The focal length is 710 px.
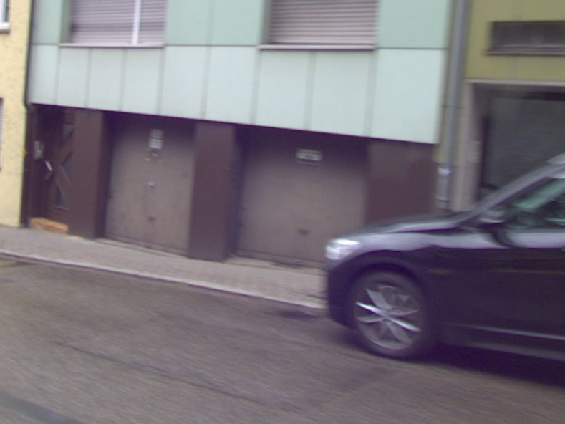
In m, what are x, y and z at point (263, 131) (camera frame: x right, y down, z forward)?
(-0.30, -1.15, 10.43)

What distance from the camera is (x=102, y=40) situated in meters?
12.1

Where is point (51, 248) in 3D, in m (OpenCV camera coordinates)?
(-3.74, 0.60, 11.31)

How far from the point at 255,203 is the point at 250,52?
84.2 inches

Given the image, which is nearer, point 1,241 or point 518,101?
point 518,101

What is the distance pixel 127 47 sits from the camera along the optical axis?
11441 millimetres

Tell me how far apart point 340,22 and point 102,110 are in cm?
467

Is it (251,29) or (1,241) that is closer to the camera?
(251,29)

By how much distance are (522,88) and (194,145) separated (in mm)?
4966

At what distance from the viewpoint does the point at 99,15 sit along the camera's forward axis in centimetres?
1214

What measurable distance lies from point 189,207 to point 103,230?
204 cm

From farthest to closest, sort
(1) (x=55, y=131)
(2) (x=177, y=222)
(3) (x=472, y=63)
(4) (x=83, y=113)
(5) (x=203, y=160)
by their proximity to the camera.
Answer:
(1) (x=55, y=131) > (4) (x=83, y=113) > (2) (x=177, y=222) > (5) (x=203, y=160) > (3) (x=472, y=63)

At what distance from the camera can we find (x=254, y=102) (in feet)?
32.9

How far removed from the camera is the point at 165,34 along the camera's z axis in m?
10.9

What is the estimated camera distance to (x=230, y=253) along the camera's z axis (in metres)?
10.7

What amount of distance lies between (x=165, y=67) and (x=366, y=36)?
3408mm

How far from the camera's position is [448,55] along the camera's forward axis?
8.50 metres

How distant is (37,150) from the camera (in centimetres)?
1315

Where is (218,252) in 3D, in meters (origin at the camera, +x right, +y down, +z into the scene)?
(-0.97, 0.58, 10.70)

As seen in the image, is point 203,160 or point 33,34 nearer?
point 203,160

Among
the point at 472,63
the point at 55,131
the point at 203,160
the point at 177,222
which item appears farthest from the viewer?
the point at 55,131

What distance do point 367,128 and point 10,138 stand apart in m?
7.84

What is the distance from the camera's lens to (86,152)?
12170 mm
